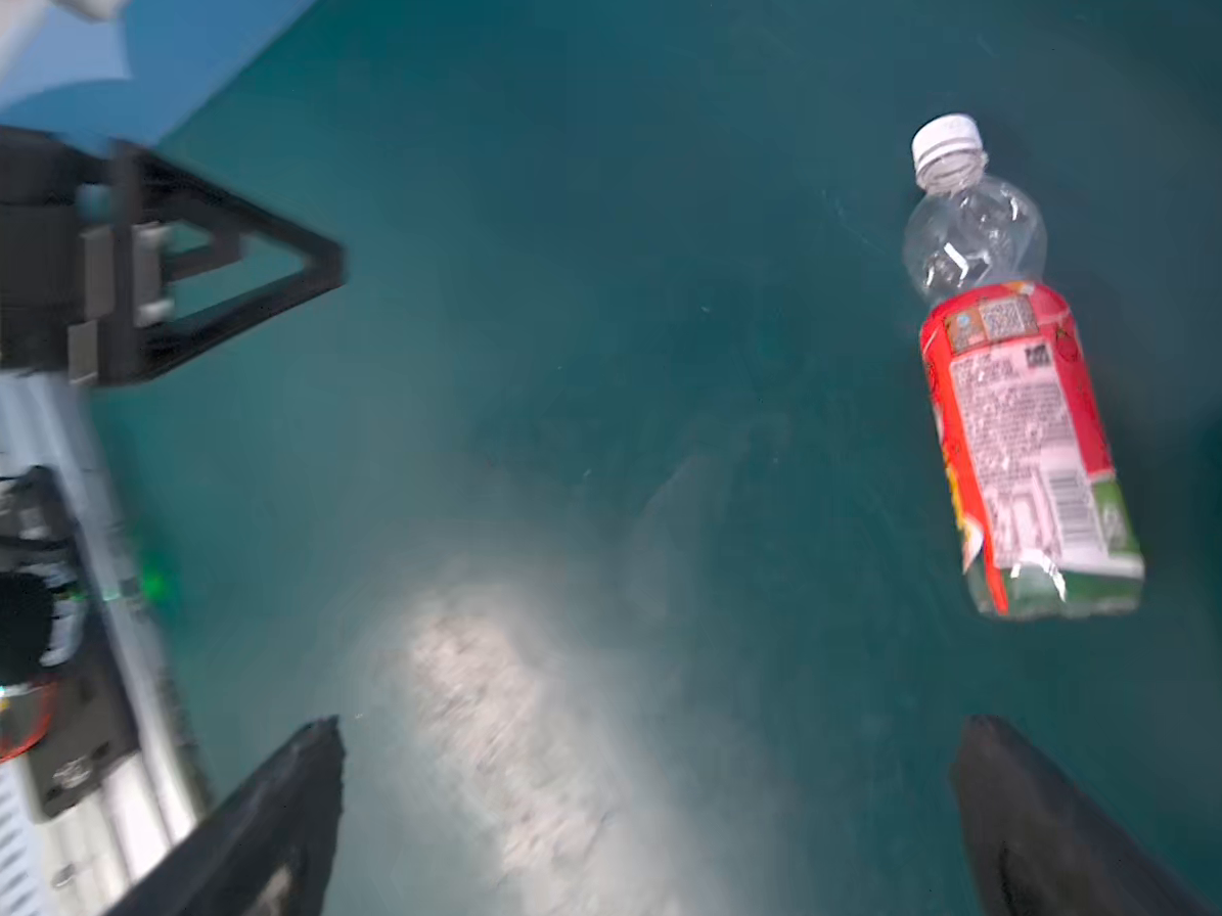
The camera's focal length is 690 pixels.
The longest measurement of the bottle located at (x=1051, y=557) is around 21 cm.
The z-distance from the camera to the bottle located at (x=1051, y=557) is 25 cm.
